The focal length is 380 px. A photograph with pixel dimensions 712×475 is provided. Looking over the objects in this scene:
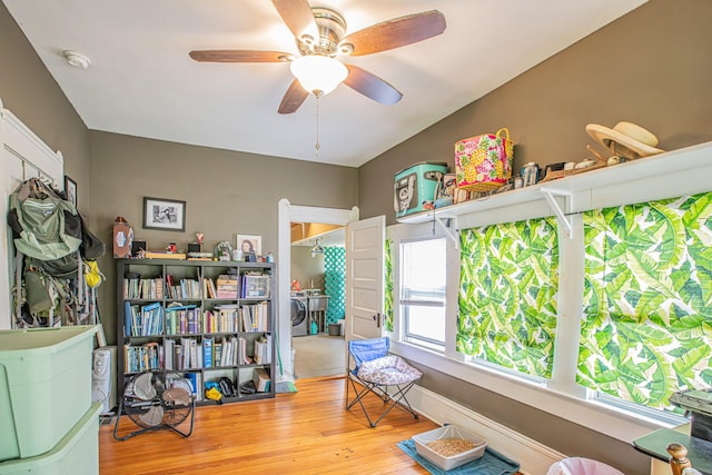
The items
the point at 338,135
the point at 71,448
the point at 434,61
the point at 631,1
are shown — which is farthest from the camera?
the point at 338,135

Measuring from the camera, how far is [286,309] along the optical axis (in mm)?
4461

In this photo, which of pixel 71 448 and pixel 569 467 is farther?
pixel 569 467

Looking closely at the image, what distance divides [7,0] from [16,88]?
432 mm

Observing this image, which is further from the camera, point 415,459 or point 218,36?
point 415,459

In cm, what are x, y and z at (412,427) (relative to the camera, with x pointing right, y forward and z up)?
(48, 323, -164)

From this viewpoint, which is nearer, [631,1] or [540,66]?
[631,1]

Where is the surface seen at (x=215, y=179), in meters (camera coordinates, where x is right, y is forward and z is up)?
(-1.58, 4.20, 0.65)

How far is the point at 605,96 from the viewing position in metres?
2.08

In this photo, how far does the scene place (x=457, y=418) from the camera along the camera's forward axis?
302 cm

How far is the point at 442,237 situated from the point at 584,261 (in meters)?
1.32

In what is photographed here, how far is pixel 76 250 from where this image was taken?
223 cm

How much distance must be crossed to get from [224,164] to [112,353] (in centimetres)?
219

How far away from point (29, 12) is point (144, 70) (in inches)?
25.2

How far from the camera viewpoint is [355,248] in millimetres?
4641

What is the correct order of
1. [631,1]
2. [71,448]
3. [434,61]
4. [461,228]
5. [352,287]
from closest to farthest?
[71,448]
[631,1]
[434,61]
[461,228]
[352,287]

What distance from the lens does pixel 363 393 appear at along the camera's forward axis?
3.95 m

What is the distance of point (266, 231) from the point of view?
441cm

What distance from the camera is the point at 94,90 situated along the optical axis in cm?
285

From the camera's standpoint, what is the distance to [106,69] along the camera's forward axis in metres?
2.54

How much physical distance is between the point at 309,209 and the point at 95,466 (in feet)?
11.2

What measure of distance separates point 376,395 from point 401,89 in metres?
3.07

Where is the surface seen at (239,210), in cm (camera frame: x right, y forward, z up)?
(-133, 429, 31)
